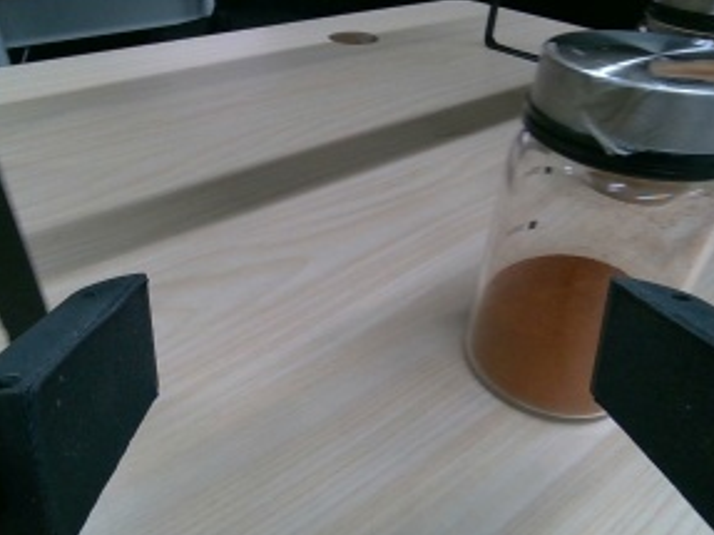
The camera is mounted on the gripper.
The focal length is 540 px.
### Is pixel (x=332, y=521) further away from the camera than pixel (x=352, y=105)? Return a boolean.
False

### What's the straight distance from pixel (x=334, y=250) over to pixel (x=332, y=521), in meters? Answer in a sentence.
The Euclidean distance from pixel (x=334, y=250) to pixel (x=332, y=521) measures 0.104 metres.

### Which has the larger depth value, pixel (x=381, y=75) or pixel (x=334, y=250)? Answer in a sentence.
Comparing how far pixel (x=381, y=75) and pixel (x=334, y=250) are from the camera, the farther is pixel (x=381, y=75).

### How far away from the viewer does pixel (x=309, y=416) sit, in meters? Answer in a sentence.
Pixel (x=309, y=416) lies at roughly 0.142 metres from the camera.

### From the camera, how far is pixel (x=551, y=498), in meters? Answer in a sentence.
The camera sees pixel (x=551, y=498) at a depth of 0.130 metres.

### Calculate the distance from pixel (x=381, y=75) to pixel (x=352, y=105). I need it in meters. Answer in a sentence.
The direct distance between pixel (x=381, y=75) and pixel (x=352, y=105) works out to 0.063 metres.

